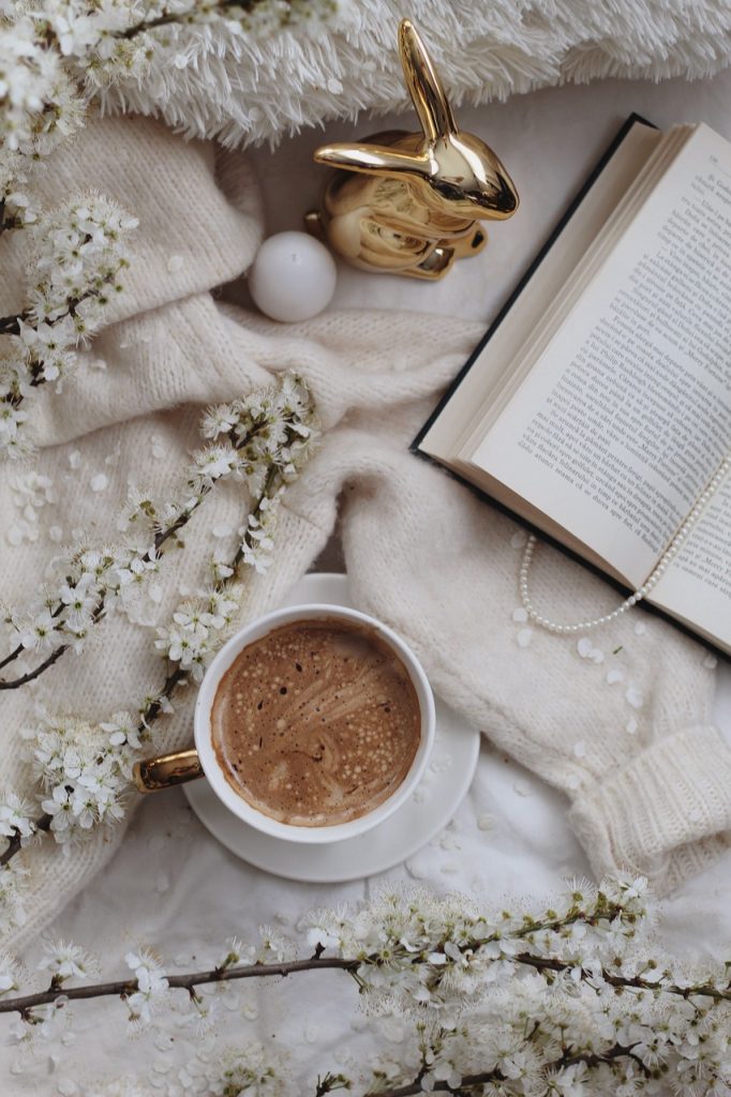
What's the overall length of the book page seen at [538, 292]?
19.4 centimetres.
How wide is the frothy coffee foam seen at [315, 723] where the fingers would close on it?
9.7 centimetres.
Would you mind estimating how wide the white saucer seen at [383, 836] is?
13.6 centimetres.
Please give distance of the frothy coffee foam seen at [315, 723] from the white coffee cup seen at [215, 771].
5.5 centimetres.
